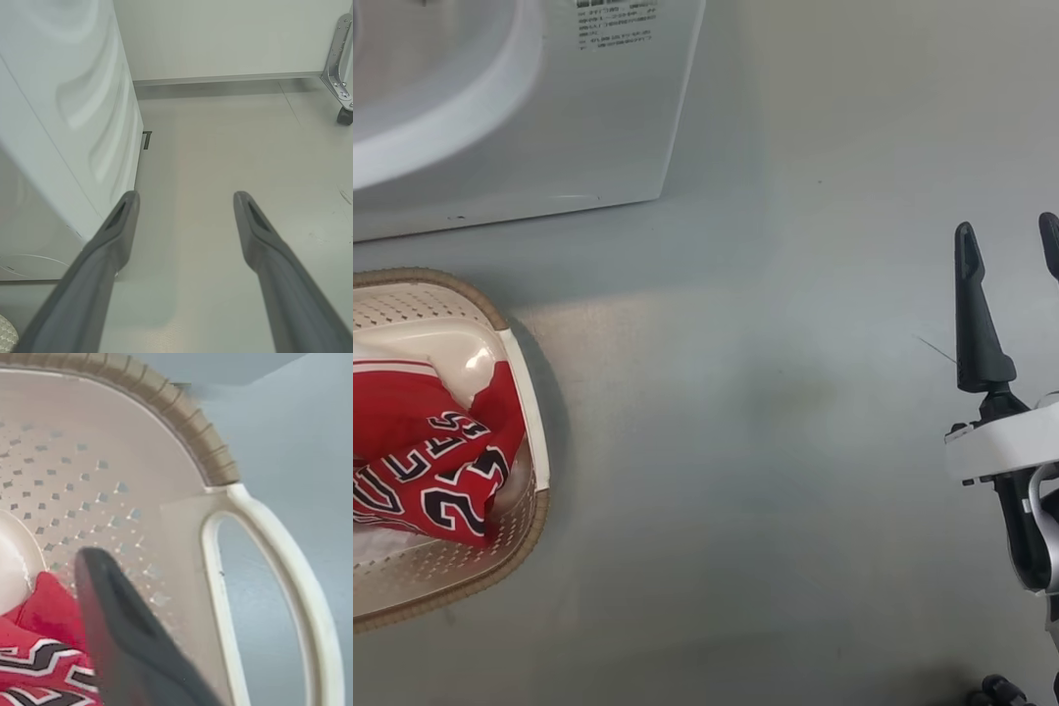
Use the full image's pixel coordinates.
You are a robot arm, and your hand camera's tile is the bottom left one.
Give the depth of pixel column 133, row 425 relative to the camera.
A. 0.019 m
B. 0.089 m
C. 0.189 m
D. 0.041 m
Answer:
C
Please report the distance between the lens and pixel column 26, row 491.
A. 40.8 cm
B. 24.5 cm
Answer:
B
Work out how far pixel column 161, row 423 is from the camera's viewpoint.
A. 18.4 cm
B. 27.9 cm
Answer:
A
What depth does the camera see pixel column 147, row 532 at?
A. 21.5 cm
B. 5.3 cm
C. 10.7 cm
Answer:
A
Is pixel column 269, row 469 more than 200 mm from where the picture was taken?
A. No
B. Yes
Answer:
B
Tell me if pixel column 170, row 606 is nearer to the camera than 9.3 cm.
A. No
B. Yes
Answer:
A
